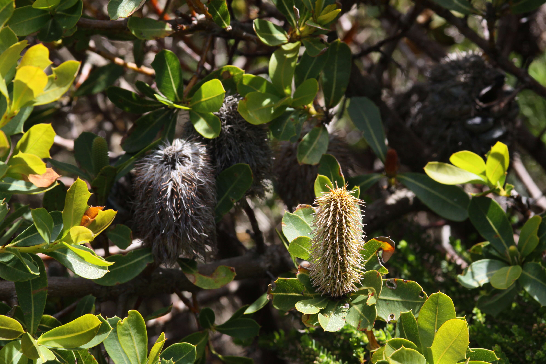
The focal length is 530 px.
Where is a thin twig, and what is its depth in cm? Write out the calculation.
Location: (123, 63)
Edge pixels: (88, 48), (155, 75)
Size in pixels = sqrt((155 - 88)^2 + (75 - 48)^2) = 72 px
Physical size ≈ 7.8 cm
Distance from the camera = focal length * physical size / size in pixels = 530 * 7.8 / 72 = 57.4 cm
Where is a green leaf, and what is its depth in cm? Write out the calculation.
Location: (33, 296)
Edge pixels: (30, 333), (37, 255)
Size in pixels = sqrt((37 - 30)^2 + (333 - 255)^2) = 78 px
Physical size ≈ 5.4 cm
Distance from the camera = focal length * physical size / size in pixels = 530 * 5.4 / 78 = 36.7 cm
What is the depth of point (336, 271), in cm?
34.5
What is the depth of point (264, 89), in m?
0.421
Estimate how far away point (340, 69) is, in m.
0.453
